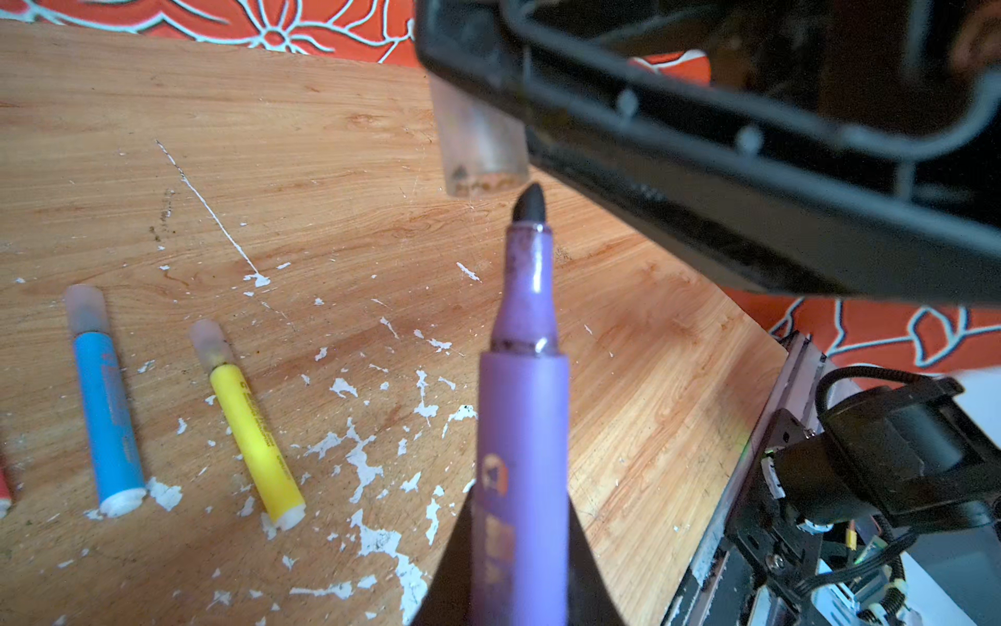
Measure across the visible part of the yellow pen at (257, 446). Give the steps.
Physical span ≈ 13.5 cm
Opposite edges: (198, 321), (294, 525)
Apparent span = sqrt((294 - 198)^2 + (525 - 321)^2) = 225 px
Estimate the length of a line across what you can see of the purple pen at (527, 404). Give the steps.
Physical span ≈ 1.4 cm
Opposite edges: (479, 403), (568, 406)
Apparent span = sqrt((568 - 479)^2 + (406 - 403)^2) = 89 px
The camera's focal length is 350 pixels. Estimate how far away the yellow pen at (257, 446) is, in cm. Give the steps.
Distance from the camera = focal length * physical span / apparent span = 350 * 13.5 / 225 = 21.0 cm
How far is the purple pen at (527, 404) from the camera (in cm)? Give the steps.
Distance from the camera = focal length * physical span / apparent span = 350 * 1.4 / 89 = 5.5 cm
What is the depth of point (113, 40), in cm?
36.7
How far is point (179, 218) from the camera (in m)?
0.28
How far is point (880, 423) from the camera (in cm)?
25.4
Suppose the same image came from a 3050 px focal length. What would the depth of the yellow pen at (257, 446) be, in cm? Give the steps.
Distance from the camera = focal length * physical span / apparent span = 3050 * 13.5 / 225 = 183.0 cm
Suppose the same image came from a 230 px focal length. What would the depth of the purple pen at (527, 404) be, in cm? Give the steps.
Distance from the camera = focal length * physical span / apparent span = 230 * 1.4 / 89 = 3.6 cm
